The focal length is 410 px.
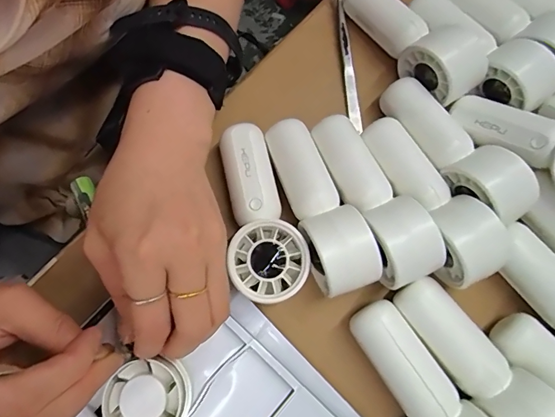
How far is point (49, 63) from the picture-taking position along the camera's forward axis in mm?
223

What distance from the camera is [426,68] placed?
0.275 meters

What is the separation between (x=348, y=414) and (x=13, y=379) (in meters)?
0.176

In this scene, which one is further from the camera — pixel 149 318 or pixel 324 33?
pixel 324 33

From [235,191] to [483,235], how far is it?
14.1 cm

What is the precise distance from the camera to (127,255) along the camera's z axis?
0.181 metres

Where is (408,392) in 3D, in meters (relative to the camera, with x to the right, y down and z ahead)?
(0.069, 0.098, 0.233)

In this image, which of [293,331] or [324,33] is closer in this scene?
[293,331]

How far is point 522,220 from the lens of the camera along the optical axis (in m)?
0.269

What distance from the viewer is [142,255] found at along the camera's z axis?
0.180m

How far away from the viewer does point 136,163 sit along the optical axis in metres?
0.213

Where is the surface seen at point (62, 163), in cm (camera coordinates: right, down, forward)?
(-19.0, -3.9, 34.4)

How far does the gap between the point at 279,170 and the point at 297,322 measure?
95 mm

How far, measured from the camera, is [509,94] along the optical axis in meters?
0.276

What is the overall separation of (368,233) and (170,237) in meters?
0.108

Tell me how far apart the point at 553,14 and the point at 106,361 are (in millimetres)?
357

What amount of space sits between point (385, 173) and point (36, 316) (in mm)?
211

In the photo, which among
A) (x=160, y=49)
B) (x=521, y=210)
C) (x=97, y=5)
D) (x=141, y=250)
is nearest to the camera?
(x=141, y=250)

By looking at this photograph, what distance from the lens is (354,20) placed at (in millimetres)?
303

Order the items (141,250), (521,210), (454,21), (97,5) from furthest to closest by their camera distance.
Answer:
(454,21) > (521,210) > (97,5) > (141,250)

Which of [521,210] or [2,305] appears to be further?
[521,210]

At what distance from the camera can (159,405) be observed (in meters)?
0.218

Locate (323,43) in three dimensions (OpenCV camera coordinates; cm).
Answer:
(3.5, -12.6, 30.9)
